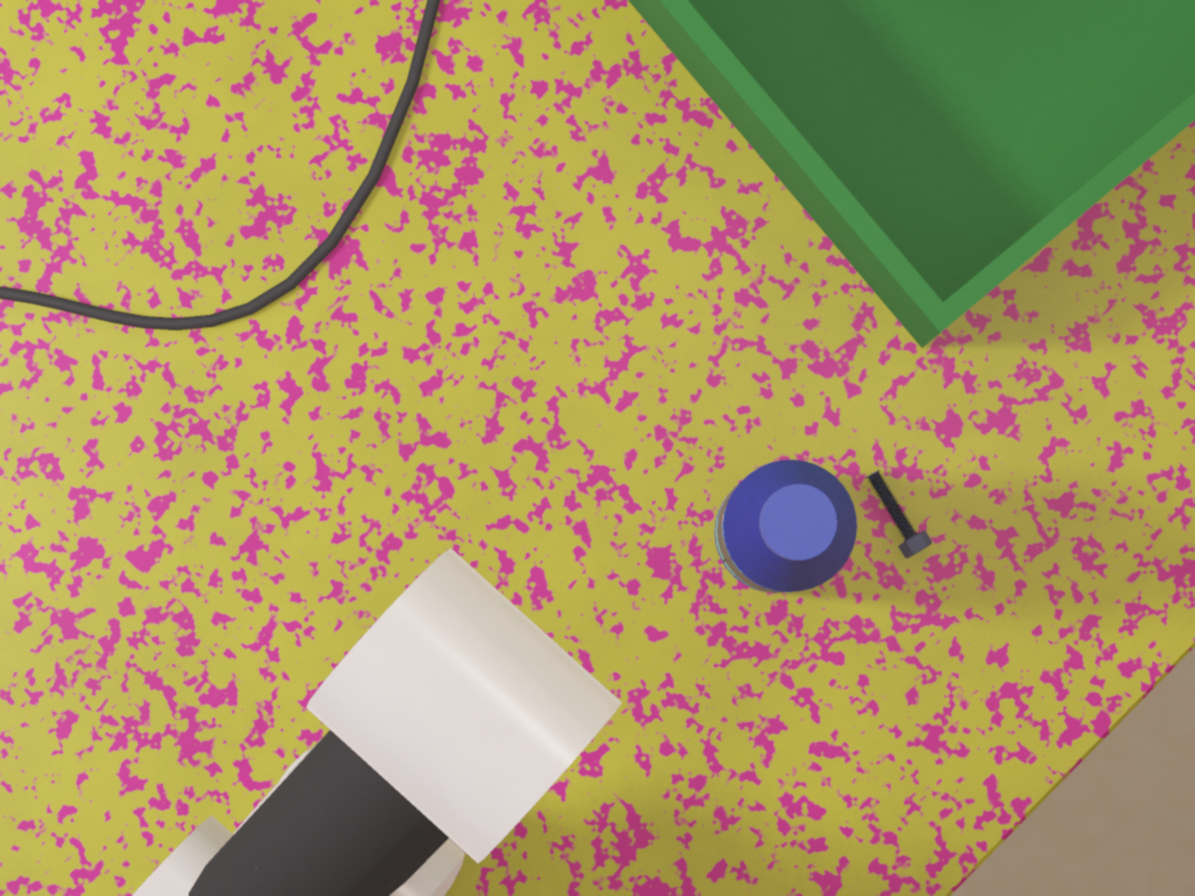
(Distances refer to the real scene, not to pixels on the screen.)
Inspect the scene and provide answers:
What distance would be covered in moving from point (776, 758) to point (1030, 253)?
0.26m

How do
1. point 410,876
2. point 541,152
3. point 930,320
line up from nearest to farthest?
point 410,876 < point 930,320 < point 541,152

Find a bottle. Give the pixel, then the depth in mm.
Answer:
(786,528), 1137 mm

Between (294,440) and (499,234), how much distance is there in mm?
132

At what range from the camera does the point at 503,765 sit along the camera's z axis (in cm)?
87.6

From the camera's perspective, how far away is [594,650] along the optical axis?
4.270ft

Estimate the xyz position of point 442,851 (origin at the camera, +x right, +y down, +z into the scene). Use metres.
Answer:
(-0.061, 0.159, 1.132)

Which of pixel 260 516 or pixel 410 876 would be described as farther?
pixel 260 516

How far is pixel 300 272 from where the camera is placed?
1.31 metres

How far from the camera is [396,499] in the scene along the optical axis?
1.31 meters

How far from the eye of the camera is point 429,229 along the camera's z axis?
1.31 metres

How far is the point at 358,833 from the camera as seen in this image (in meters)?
0.93

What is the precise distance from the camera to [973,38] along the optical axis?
51.69 inches

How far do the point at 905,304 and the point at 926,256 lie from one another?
5.7cm

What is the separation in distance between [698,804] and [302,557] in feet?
0.69

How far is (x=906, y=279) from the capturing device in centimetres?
123.5

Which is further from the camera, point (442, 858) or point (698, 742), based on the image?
point (698, 742)

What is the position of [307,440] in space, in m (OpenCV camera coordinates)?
(-0.132, -0.003, 1.307)
